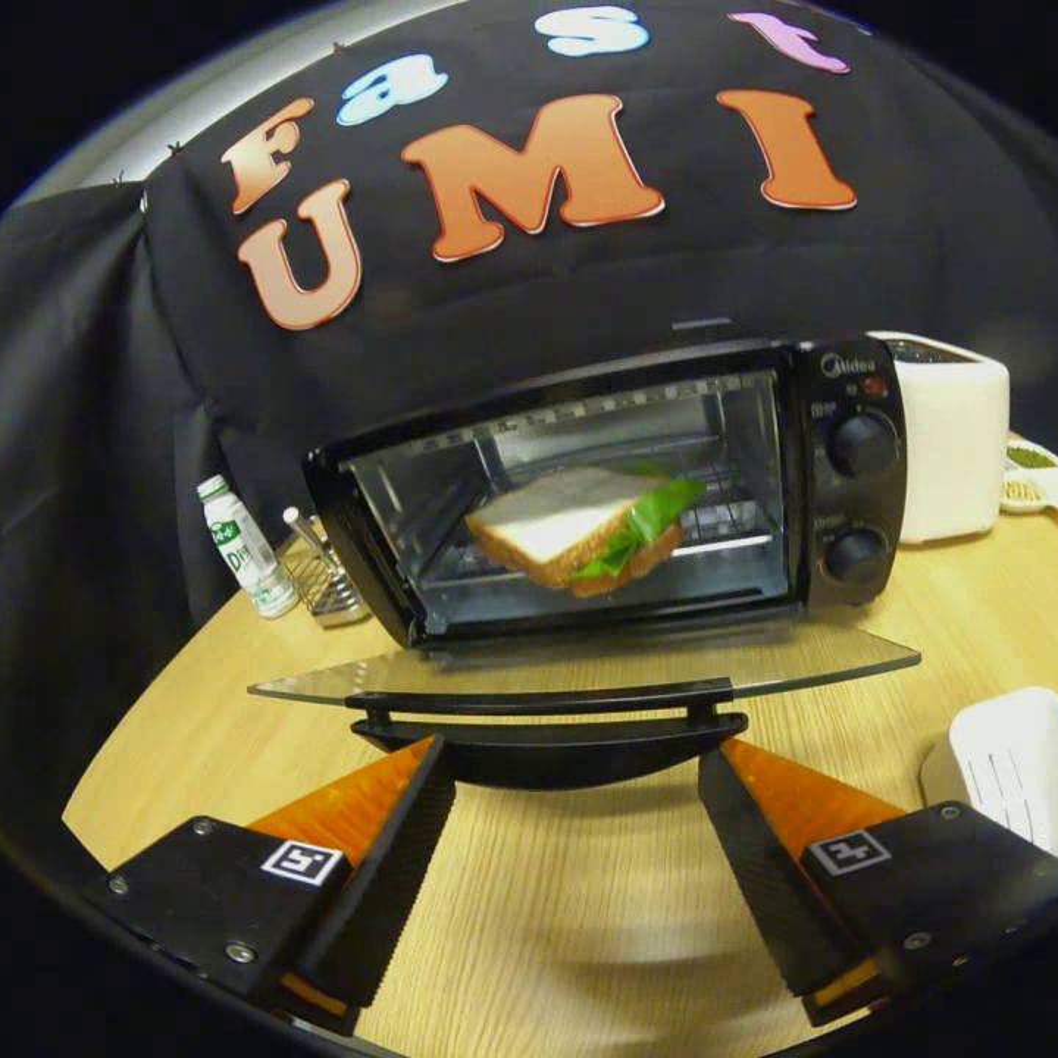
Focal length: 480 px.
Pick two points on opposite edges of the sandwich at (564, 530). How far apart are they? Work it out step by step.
Physical span ≈ 12.9 cm
Edges: (467, 526), (680, 536)
Span in pixels = √((680 − 467)² + (536 − 526)²) = 213 px
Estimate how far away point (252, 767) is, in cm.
28.4
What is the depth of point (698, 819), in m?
0.191
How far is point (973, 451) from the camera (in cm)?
24.4
